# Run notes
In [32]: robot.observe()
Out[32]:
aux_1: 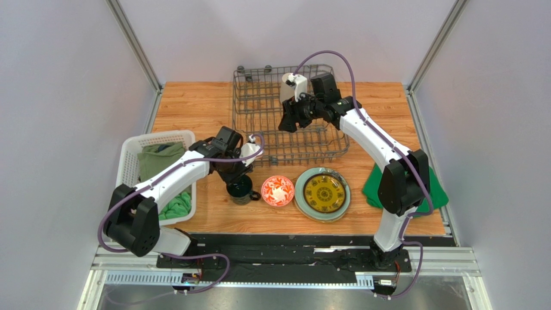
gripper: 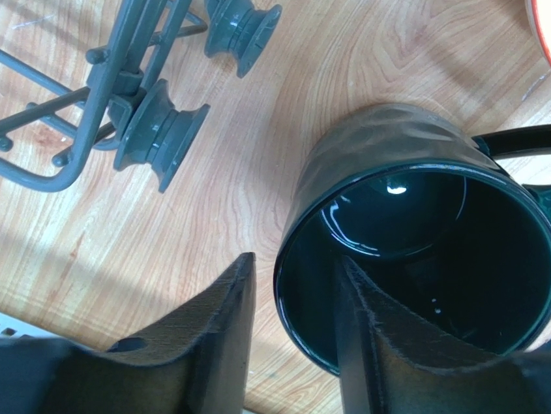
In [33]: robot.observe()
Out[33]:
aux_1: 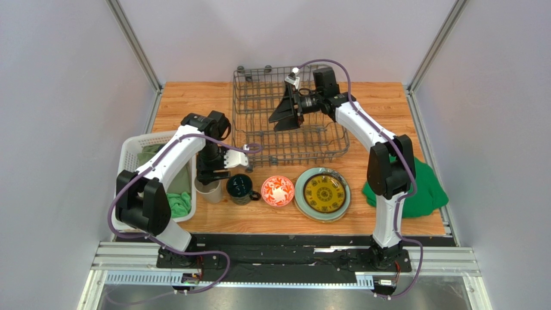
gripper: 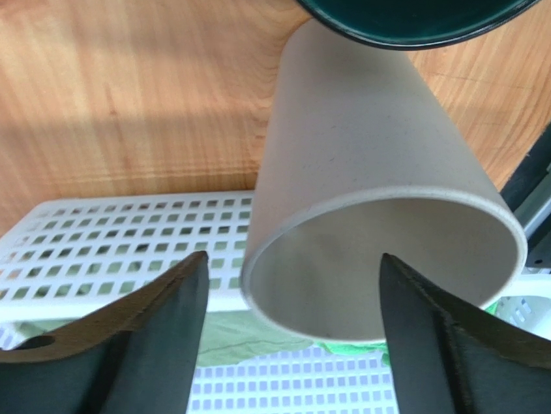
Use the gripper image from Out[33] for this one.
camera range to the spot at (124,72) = 21.9 cm.
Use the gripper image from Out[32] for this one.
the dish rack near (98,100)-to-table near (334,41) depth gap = 7.3 cm.
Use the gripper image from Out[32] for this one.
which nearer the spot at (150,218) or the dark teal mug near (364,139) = The dark teal mug near (364,139).
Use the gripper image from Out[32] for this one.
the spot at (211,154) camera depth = 21.0 cm.
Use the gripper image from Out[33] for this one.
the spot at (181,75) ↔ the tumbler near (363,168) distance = 14.5 cm.
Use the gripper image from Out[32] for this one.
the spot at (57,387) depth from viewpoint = 3.6 cm.
